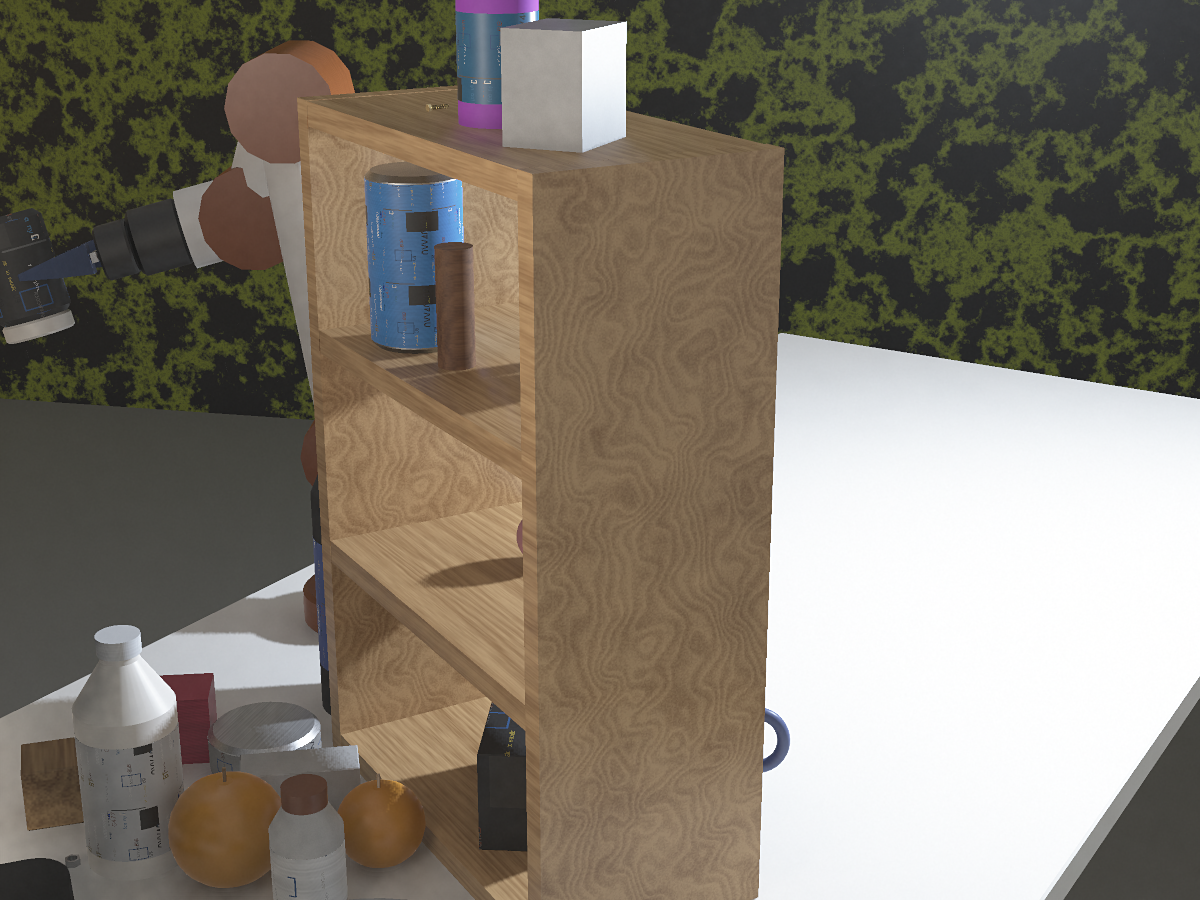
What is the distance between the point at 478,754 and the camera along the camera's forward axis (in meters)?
1.189

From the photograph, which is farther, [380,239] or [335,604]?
[335,604]

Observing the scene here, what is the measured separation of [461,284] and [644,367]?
0.609ft

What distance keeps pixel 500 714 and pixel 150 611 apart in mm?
2591

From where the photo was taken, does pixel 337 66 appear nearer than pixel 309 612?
Yes

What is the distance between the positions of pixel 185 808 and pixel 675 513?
15.68 inches

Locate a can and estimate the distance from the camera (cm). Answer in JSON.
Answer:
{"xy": [406, 251], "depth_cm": 117.8}

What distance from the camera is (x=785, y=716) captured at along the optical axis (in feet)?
4.710

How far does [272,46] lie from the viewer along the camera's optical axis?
14.989 ft

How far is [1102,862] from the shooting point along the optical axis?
9.112 feet

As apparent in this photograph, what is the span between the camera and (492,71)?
1.082 meters

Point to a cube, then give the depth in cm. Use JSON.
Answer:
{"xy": [51, 784], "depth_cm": 126.2}

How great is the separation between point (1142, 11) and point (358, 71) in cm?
194.0

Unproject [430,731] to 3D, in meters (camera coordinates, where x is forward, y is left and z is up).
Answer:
(1.375, 0.133, -0.220)

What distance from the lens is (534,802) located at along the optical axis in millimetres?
1077

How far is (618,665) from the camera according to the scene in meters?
1.071

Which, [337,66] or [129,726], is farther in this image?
[337,66]

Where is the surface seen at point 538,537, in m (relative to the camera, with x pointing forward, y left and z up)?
(1.014, 0.035, -0.050)

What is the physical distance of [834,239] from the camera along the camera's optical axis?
4425 millimetres
